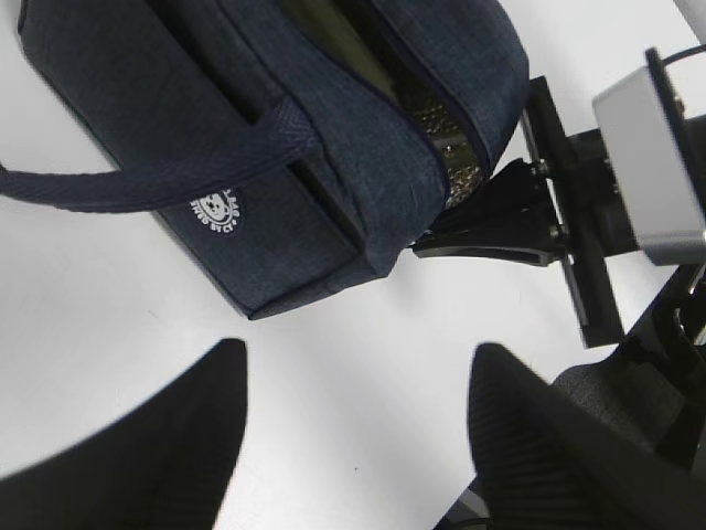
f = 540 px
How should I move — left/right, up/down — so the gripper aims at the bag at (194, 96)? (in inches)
3.0 inches to the left; 1.9 inches up
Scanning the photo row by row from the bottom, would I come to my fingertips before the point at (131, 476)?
no
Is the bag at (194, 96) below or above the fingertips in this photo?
above
